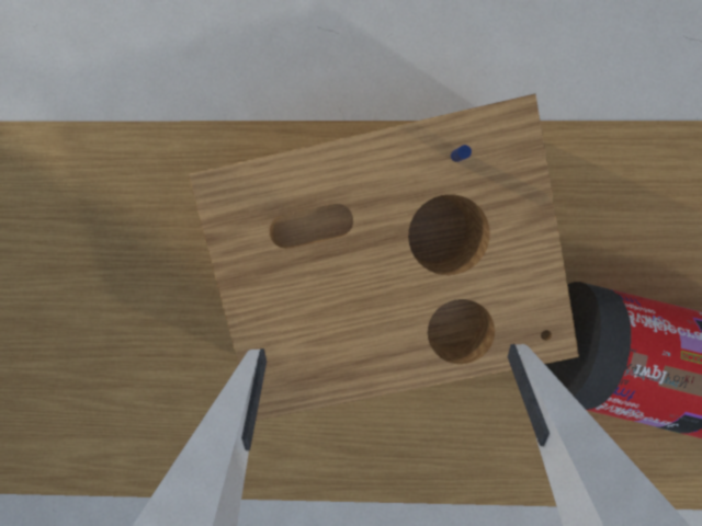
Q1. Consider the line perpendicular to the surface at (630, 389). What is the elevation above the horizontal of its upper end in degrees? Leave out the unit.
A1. 74

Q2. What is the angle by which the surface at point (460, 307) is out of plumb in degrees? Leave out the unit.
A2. 90

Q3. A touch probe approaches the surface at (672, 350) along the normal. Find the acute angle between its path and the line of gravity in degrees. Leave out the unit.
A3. 26

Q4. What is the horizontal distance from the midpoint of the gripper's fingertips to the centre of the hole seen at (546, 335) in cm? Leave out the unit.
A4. 8.0

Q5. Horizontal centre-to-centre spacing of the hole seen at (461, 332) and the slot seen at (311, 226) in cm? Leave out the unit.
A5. 8.8

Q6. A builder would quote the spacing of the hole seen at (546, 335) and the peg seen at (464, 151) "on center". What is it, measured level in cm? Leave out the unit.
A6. 9.6

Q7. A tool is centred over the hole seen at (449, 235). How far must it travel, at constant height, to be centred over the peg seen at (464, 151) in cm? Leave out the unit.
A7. 3.7

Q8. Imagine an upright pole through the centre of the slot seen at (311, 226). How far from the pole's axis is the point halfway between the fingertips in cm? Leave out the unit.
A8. 5.4

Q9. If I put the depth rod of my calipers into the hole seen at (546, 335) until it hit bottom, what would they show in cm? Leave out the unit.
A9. 0.5

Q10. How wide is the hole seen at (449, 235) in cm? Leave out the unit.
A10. 3.8

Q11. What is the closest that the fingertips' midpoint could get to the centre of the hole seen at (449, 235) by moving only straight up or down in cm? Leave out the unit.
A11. 4.9

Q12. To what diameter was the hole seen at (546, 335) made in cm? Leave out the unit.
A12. 0.5

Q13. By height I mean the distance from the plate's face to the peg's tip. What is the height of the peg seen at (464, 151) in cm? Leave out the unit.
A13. 1.6

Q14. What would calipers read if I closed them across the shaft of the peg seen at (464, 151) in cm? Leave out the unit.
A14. 0.6

